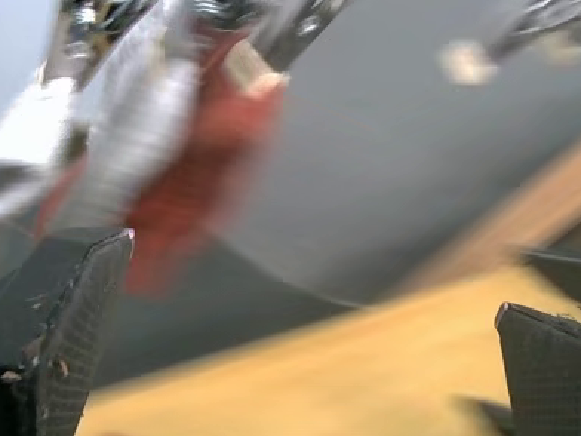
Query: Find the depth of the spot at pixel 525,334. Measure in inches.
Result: 3.8 inches
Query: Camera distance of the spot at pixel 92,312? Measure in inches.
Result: 3.1 inches
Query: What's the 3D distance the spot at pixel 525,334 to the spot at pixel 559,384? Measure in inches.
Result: 0.5 inches
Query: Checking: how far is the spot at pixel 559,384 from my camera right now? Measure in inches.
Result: 3.3 inches
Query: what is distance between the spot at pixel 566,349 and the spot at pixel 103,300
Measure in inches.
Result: 2.7 inches
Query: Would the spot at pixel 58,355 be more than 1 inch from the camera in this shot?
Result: Yes
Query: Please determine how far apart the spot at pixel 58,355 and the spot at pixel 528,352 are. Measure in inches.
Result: 2.9 inches
